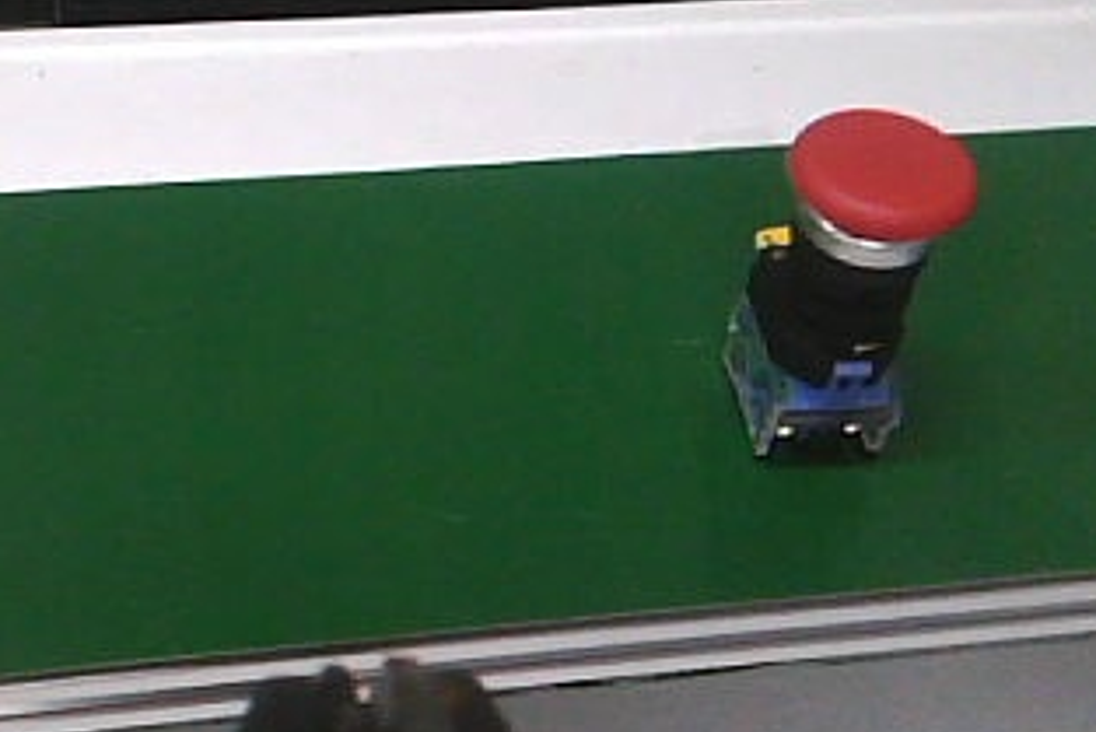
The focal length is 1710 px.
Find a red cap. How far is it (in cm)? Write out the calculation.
Position in the image: (877, 173)
Endpoints: (793, 175), (975, 175)
Span in the image = 975 − 793 = 182 px
Physical span ≈ 3.6 cm
Distance from the camera = focal length × physical span ÷ span in the image = 1710 × 3.6 ÷ 182 = 33.8 cm
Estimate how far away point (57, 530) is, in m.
0.37
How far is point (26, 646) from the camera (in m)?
0.35
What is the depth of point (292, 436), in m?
0.39
